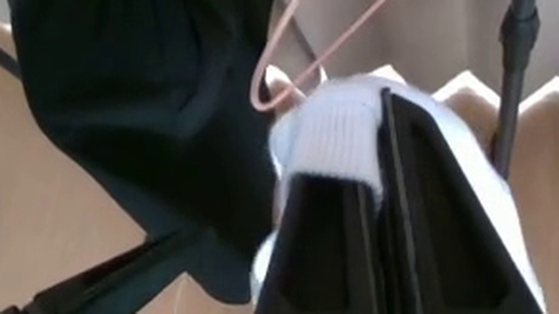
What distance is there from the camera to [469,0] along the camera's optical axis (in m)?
1.054

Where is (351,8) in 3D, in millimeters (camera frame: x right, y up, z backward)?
(132, 266, -1103)

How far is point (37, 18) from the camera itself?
1.384ft

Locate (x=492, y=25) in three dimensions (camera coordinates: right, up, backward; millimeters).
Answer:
(378, 231, -1064)

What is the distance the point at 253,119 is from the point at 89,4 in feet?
1.068

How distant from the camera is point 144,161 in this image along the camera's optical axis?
0.525 meters

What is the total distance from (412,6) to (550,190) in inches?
20.77

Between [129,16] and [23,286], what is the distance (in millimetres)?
1246

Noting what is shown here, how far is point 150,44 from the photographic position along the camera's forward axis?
47.3cm

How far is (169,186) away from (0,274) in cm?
116.8

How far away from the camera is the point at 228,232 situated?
0.669m

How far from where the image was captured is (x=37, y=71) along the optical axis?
16.85 inches

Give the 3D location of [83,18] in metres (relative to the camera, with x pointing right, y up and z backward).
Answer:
(-0.134, 0.096, -0.438)

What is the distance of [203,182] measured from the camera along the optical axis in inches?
24.98

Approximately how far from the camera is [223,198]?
0.665 m

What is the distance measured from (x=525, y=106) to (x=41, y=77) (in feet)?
3.778

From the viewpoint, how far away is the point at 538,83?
1250 millimetres

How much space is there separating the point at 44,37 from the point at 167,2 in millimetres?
95
